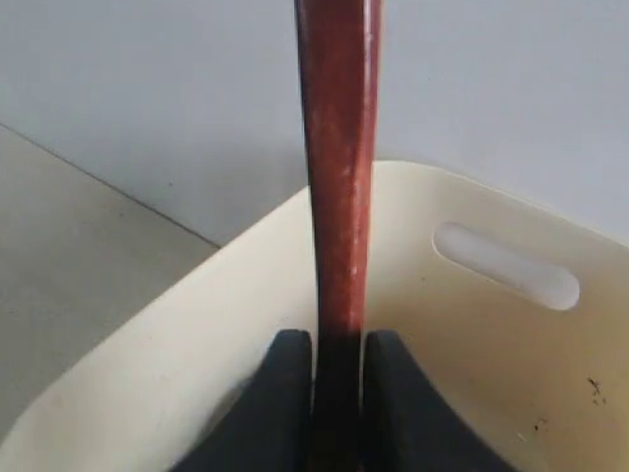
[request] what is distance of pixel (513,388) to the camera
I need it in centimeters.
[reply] 35.7 centimeters
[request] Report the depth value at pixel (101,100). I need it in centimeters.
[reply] 48.1 centimeters
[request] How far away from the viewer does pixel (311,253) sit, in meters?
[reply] 0.327 meters
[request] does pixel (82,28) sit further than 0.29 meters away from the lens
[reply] yep
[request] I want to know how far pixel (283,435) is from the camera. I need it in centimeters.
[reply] 8.2 centimeters
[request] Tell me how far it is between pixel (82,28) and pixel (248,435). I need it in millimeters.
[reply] 434 millimeters
